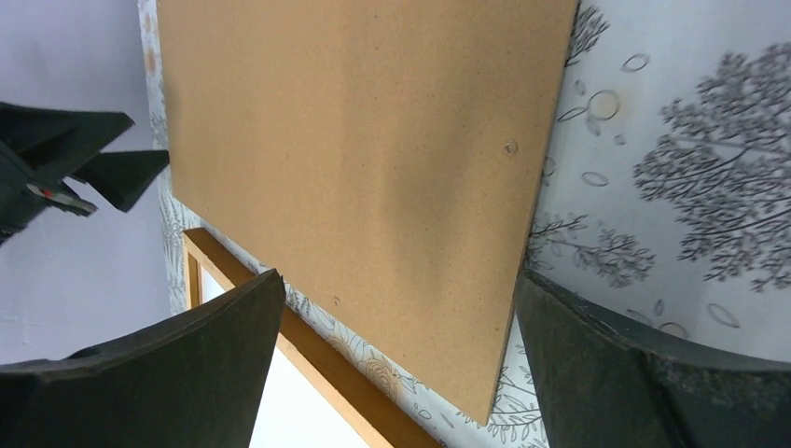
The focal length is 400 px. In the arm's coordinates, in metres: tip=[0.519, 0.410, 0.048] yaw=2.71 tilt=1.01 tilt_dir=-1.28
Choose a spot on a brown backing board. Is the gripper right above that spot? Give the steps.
Brown backing board: pixel (353, 105)
Going straight down, the gripper lands at: (453, 261)
Gap right in the image ≈ -0.062 m
Gap up in the image ≈ 0.070 m
Image right, in the arm's axes = (cos(yaw), sin(yaw)) = (cos(2.71), sin(2.71)) = (-0.908, 0.418)
Image up, in the arm's axes = (-sin(yaw), cos(yaw)) = (-0.418, -0.908)
Move = gap right × image right + gap up × image up = -0.062 × (-0.908, 0.418) + 0.070 × (-0.418, -0.908) = (0.027, -0.089) m
Target = tip + move = (0.519, 0.410) + (0.027, -0.089) = (0.546, 0.321) m
Length of the move = √(0.027² + (-0.089)²) = 0.093 m
Lined up (within 0.02 m)? 0.093 ≥ 0.02, so no
